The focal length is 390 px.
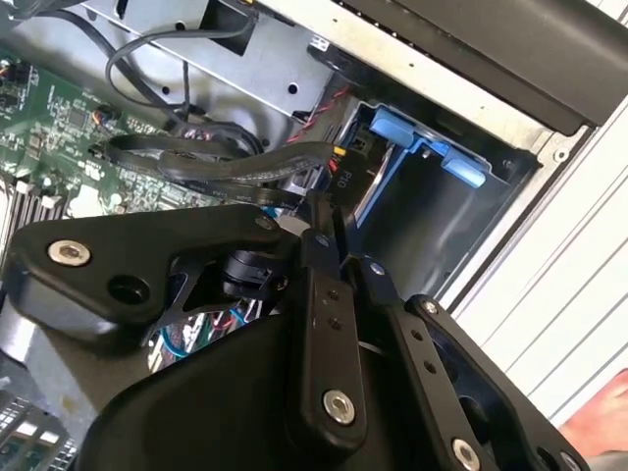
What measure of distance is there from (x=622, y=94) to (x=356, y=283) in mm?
109

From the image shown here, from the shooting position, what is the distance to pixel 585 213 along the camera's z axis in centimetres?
30.2

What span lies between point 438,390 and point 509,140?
97 mm

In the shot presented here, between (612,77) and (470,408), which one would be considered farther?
(612,77)

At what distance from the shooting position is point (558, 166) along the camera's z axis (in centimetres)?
13.9

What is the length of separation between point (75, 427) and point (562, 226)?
34.4 cm

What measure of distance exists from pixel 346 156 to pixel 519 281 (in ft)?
0.80

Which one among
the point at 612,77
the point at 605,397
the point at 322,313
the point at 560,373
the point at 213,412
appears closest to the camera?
the point at 213,412

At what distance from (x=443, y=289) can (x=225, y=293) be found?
99 millimetres

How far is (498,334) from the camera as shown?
1.140ft

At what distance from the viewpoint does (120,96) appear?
0.29 m

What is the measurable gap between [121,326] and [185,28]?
176 millimetres

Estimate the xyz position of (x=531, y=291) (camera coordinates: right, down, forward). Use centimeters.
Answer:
(18.7, 5.0, 33.0)

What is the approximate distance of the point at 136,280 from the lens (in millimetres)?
73

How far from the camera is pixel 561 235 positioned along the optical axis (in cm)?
31.0

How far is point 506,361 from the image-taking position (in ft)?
1.18

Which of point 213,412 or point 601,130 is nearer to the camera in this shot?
point 213,412

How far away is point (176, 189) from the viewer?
0.30m

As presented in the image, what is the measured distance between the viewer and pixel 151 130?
0.29 meters

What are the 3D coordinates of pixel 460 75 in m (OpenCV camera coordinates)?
(0.049, -0.053, 0.128)

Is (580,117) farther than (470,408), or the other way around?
(580,117)

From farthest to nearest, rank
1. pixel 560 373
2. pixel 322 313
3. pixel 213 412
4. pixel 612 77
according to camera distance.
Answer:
pixel 560 373, pixel 612 77, pixel 322 313, pixel 213 412

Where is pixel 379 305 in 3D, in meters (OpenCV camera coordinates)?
(0.018, 0.020, 0.106)
